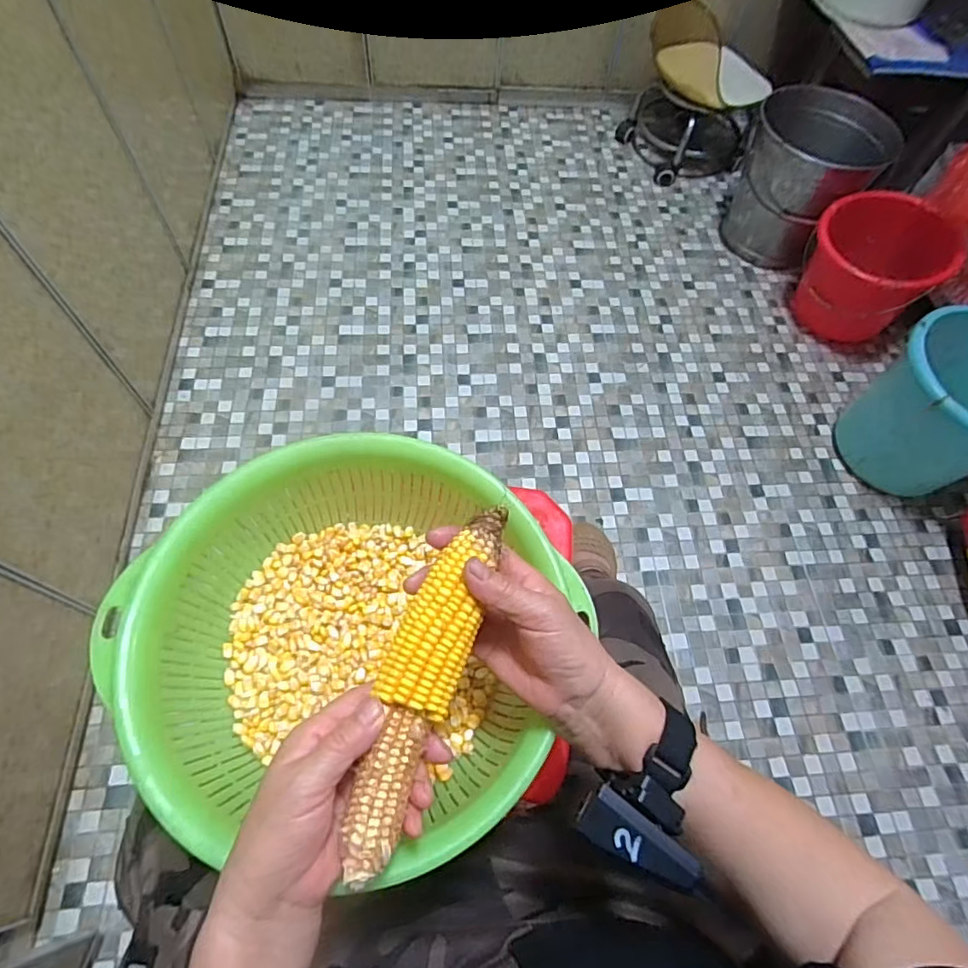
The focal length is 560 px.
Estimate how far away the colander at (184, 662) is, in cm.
43.1
